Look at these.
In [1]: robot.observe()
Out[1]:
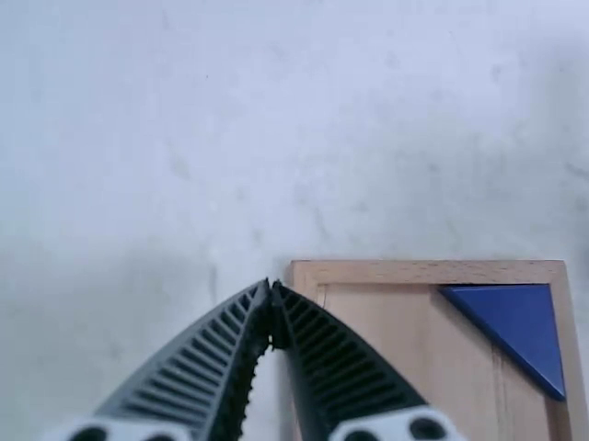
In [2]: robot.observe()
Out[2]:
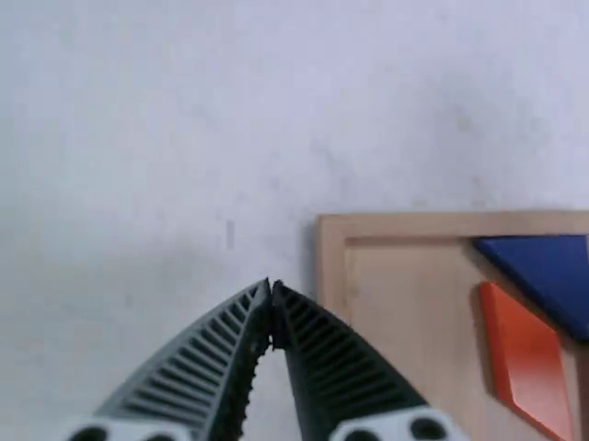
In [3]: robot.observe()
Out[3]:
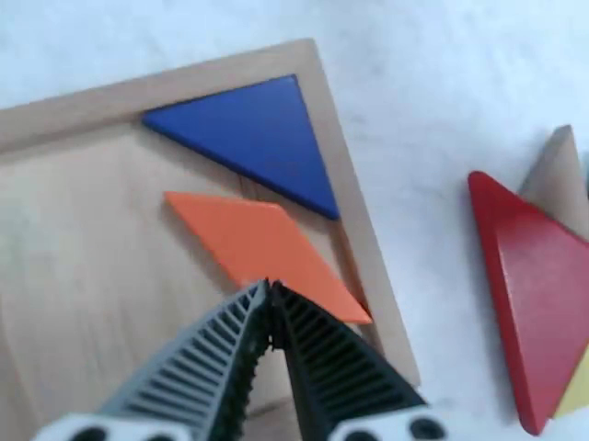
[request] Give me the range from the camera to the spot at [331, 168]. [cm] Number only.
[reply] 13.0
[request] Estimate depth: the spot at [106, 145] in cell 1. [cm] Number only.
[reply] 17.0
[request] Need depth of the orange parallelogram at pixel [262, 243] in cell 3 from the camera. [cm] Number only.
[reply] 12.6
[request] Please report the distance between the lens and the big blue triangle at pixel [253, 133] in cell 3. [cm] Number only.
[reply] 12.6
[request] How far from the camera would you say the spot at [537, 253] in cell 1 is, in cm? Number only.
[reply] 18.9
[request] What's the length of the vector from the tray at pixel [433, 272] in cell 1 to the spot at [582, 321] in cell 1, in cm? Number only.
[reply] 7.6
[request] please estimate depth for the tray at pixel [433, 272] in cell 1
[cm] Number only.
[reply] 17.2
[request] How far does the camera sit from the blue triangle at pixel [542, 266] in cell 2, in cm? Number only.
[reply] 16.5
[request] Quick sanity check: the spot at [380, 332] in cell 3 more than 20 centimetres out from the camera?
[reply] nope
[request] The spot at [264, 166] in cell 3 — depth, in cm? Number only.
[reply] 12.6
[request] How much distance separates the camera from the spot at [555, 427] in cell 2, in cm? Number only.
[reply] 16.0
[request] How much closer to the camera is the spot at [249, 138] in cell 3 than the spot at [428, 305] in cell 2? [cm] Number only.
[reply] 3.9
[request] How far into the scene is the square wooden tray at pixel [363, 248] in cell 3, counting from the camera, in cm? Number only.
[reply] 13.1
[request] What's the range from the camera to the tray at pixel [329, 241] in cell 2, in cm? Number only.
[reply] 15.7
